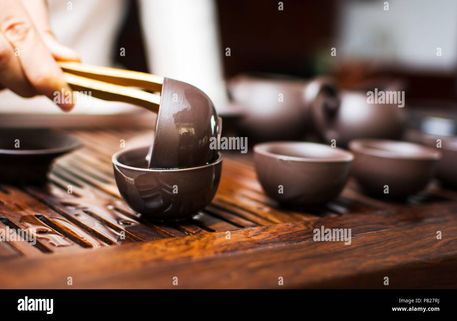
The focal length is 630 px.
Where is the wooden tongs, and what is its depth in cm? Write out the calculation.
Pixel: (114, 84)
Edge pixels: (59, 65), (159, 95)
Apparent size = √((159 - 59)² + (95 - 65)²) = 104 px
Actual size ≈ 6.4 cm
Depth = focal length × actual size / apparent size = 630 × 6.4 / 104 = 38.8 cm
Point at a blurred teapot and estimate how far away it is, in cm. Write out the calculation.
Pixel: (274, 105)
Edge pixels: (232, 99), (324, 95)
Apparent size = √((324 - 232)² + (99 - 95)²) = 92 px
Actual size ≈ 8.2 cm
Depth = focal length × actual size / apparent size = 630 × 8.2 / 92 = 56.2 cm
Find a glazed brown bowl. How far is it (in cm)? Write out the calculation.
Pixel: (164, 185)
Edge pixels: (115, 178), (214, 193)
Apparent size = √((214 - 115)² + (193 - 178)²) = 100 px
Actual size ≈ 5.9 cm
Depth = focal length × actual size / apparent size = 630 × 5.9 / 100 = 37.2 cm
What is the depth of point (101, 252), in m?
0.32
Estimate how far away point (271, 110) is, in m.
0.56
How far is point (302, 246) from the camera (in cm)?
34.3
